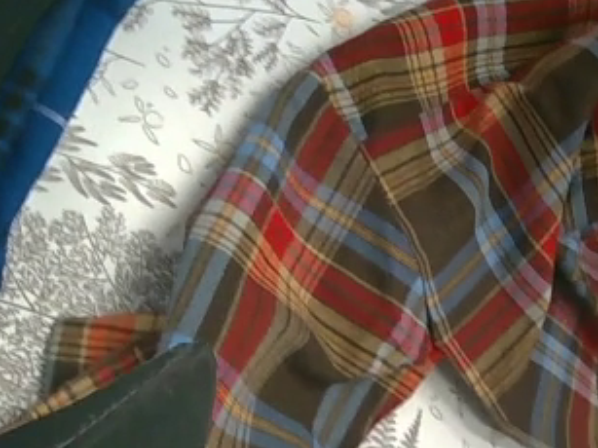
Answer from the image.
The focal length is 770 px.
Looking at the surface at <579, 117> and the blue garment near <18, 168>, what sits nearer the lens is the blue garment near <18, 168>.
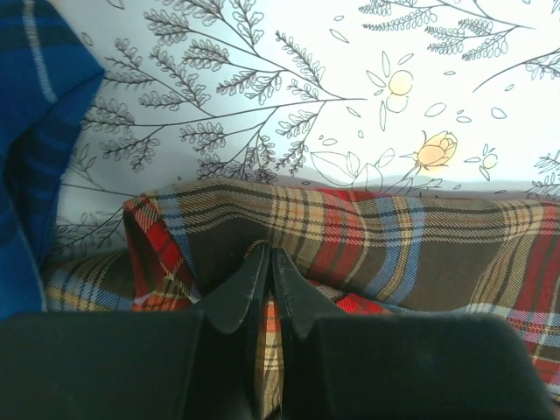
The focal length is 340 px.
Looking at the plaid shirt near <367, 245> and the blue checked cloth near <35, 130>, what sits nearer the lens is the blue checked cloth.
